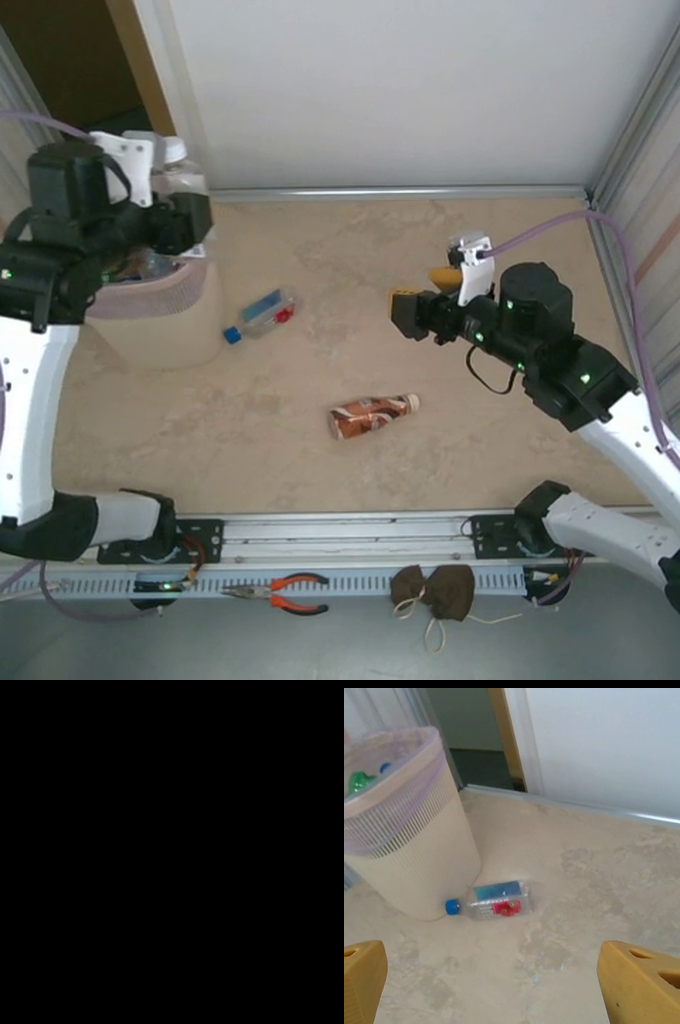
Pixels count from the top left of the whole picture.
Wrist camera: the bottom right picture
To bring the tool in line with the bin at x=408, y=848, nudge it left.
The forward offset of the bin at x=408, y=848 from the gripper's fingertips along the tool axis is 32.0 cm.
